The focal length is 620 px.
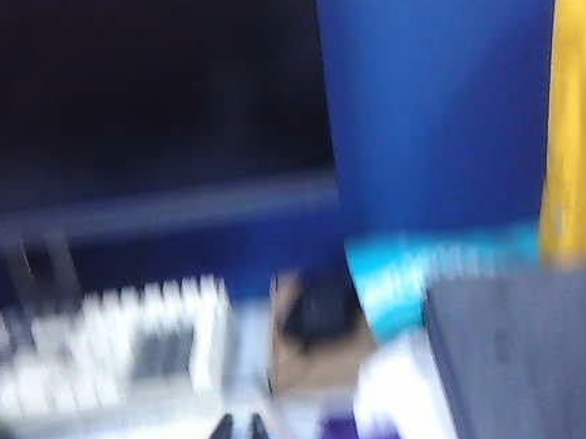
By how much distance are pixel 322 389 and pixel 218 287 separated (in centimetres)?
19.8

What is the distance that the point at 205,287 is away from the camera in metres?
0.705

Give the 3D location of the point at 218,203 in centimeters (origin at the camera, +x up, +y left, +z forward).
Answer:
(1.4, 6.4, 52.7)

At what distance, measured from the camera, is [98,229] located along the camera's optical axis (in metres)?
0.532

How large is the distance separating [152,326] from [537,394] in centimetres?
36.5

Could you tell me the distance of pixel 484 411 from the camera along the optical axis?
399 mm

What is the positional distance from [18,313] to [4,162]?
0.781 ft

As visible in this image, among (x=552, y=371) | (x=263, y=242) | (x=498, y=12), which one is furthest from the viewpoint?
(x=263, y=242)

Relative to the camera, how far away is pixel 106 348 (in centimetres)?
60.3

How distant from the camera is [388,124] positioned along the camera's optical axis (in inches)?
25.01

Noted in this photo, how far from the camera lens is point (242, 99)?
1.603ft

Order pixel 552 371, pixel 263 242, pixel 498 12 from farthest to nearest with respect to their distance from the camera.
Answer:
pixel 263 242 → pixel 498 12 → pixel 552 371

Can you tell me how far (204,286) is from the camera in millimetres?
705

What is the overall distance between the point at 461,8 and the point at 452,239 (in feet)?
0.796

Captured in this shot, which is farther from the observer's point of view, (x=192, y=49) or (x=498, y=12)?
(x=498, y=12)

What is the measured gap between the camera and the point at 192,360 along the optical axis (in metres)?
0.571

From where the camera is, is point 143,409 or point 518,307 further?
point 143,409

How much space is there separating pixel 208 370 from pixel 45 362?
0.165m

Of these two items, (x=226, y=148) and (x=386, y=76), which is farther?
(x=386, y=76)

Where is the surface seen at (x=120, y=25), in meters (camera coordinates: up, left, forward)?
(0.145, 0.129, 0.456)

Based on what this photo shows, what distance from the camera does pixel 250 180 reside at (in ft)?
1.702

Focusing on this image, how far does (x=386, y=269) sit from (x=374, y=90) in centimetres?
18.2

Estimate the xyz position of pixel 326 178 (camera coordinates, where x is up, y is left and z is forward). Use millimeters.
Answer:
(35, -29, 525)
